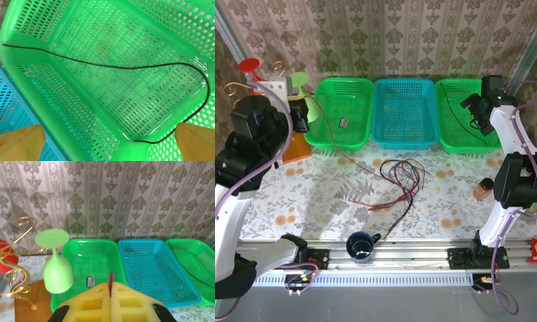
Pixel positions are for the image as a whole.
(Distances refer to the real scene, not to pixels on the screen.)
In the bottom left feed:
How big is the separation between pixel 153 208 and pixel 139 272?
0.322 m

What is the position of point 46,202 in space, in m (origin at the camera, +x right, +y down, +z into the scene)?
(-0.244, -0.158, 0.529)

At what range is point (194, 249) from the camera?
2.598 ft

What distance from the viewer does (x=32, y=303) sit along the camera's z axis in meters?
0.467

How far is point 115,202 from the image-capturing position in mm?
582

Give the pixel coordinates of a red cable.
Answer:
(110, 280)

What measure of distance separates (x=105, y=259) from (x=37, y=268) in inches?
13.16

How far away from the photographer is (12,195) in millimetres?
492

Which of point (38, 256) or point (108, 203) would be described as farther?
point (38, 256)

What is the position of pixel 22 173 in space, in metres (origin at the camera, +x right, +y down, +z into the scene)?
(-0.289, -0.234, 0.450)

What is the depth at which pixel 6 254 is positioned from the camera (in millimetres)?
285

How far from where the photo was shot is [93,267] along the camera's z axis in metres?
0.661

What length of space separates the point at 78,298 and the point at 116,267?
1.777 feet

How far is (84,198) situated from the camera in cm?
54.6

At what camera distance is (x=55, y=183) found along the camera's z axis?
0.489 meters

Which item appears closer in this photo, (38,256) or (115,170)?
(115,170)

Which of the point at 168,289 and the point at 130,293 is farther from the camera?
the point at 168,289

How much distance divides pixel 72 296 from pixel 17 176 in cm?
48.8
